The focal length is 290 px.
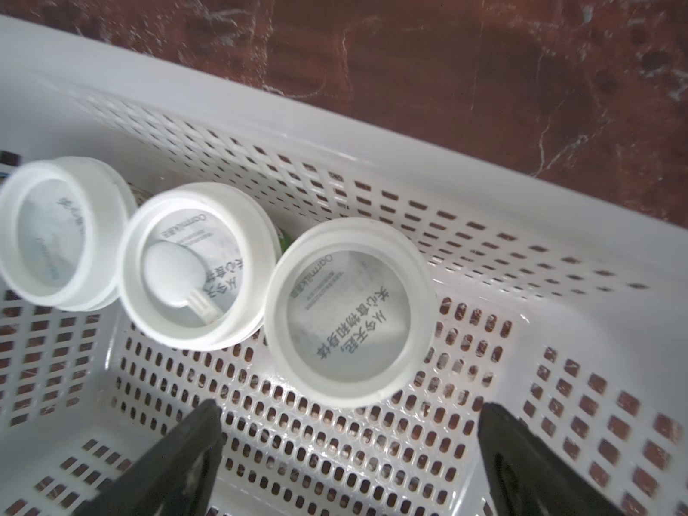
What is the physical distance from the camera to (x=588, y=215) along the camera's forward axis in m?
0.080

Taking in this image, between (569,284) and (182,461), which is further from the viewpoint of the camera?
(569,284)

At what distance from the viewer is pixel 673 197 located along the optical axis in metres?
0.163

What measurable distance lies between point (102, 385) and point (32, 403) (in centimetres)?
3.9

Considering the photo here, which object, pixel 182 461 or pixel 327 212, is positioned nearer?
pixel 182 461

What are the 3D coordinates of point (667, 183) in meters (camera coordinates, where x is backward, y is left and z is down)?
(-0.163, -0.186, -0.040)

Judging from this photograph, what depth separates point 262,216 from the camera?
0.425 ft

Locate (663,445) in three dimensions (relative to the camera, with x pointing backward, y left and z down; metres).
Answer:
(-0.101, -0.112, 0.061)

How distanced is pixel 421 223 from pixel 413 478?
0.558 feet

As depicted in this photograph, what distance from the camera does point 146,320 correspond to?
12.7 cm

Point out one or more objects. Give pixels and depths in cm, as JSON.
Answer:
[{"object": "yogurt cup", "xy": [343, 313], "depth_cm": 12.2}]

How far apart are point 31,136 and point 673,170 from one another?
0.354 meters

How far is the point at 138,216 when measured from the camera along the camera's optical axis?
0.421 feet

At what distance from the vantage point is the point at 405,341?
0.372 feet

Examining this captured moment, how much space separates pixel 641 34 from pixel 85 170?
30.3 cm

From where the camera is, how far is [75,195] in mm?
133

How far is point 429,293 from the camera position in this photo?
0.359 feet

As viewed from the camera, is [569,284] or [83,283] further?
[83,283]
